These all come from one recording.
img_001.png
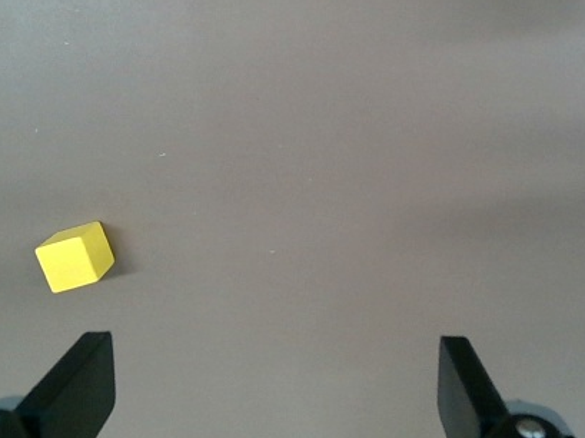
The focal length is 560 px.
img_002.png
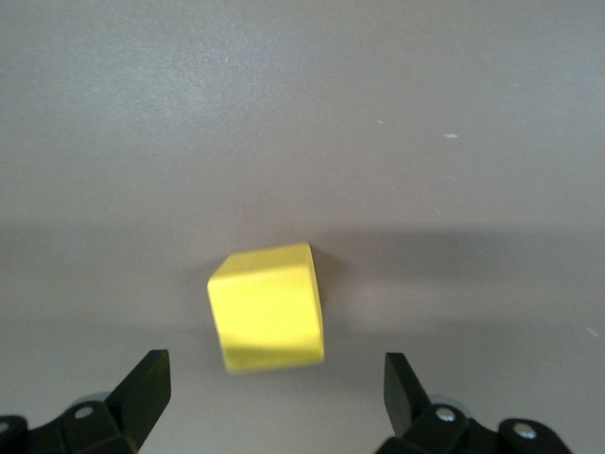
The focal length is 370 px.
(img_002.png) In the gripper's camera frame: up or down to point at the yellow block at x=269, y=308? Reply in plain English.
Up in the wrist-cam view.
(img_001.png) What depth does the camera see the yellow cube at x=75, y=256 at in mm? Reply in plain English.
533 millimetres from the camera.
